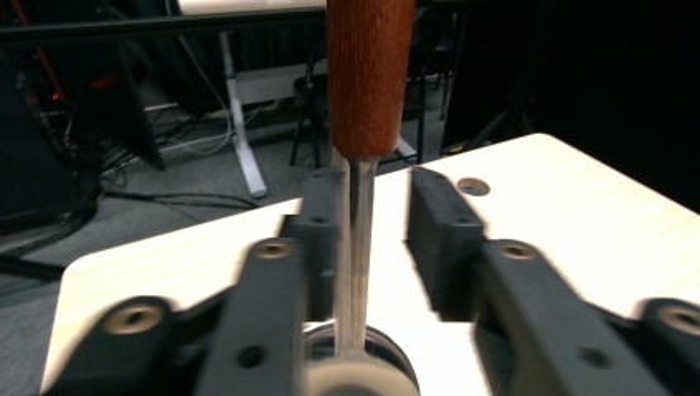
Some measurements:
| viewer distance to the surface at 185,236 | 463 mm |
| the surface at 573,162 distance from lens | 613 mm |
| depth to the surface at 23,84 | 1450 mm |
